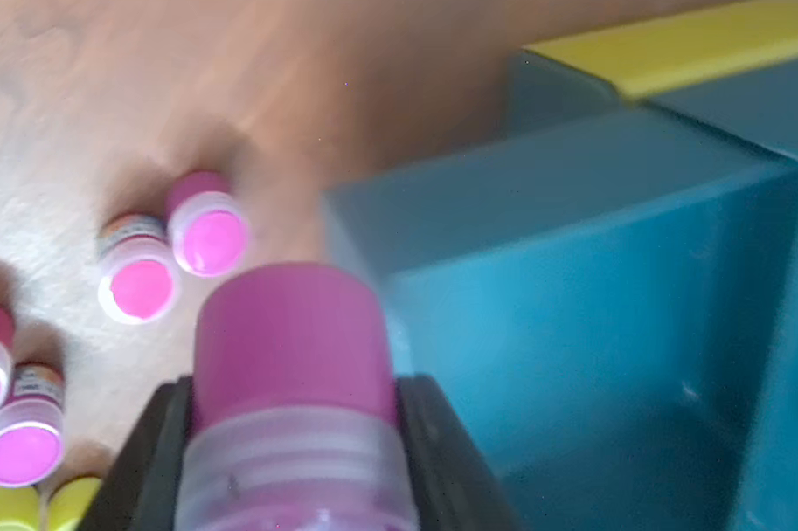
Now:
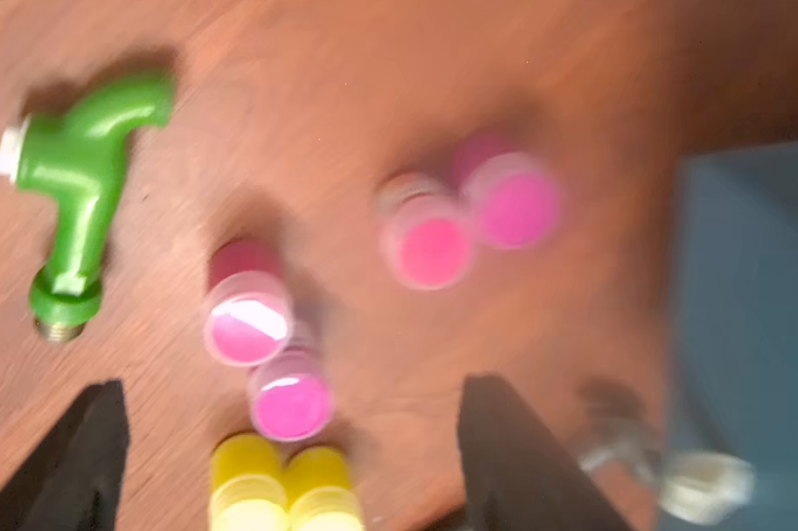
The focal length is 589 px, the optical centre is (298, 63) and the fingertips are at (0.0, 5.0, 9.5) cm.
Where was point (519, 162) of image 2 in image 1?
[213, 199]
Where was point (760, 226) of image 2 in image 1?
[348, 241]
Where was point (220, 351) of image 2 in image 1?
out of view
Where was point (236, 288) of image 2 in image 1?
out of view
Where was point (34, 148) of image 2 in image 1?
out of view
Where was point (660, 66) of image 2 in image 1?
[344, 99]
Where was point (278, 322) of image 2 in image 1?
out of view
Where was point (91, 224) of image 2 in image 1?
out of view
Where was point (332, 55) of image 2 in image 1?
[34, 118]
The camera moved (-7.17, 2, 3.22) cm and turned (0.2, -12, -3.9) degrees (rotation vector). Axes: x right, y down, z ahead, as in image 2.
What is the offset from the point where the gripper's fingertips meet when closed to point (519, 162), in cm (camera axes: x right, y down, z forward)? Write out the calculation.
Same point in image 1: (213, 199)
Lens distortion: small
Corrected for the turn = (213, 199) rotated by (-0.2, 12, 3.9) degrees = (328, 198)
Shift in x = 328 - 519 = -191 px
Pixels from centre = 328 - 298 = 30 px
Depth = (focal length · move right - pixels from centre · move ahead) / shift = (589 · (-7.17) - 30 · 3.22) / (-191) = (-4223.13 - 96.6) / (-191) = -4319.73 / (-191) = 22.6 cm
Right of the camera ≈ 8.5 cm
Down from the camera ≈ 3.6 cm
Offset = (right, down, depth) - fingertips = (8.5, 3.6, 22.6) - (0.0, 5.0, 9.5) = (8.5, -1.4, 13.1) cm
Would closing now pinch that exact spot? no
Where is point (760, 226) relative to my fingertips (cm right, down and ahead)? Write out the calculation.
Same point in image 1: (348, 241)
Lens distortion: small
Corrected for the turn = (348, 241) rotated by (-0.2, 12, 3.9) degrees = (463, 258)
Shift in x = 463 - 760 = -297 px
Pixels from centre = 463 - 298 = 165 px
Depth = (focal length · move right - pixels from centre · move ahead) / shift = (589 · (-7.17) - 165 · 3.22) / (-297) = (-4223.13 - 531.3) / (-297) = -4754.43 / (-297) = 16.0 cm
Right of the camera ≈ 12.6 cm
Down from the camera ≈ 4.1 cm
Offset = (right, down, depth) - fingertips = (12.6, 4.1, 16.0) - (0.0, 5.0, 9.5) = (12.6, -0.9, 6.5) cm
Would closing now pinch that exact spot? no
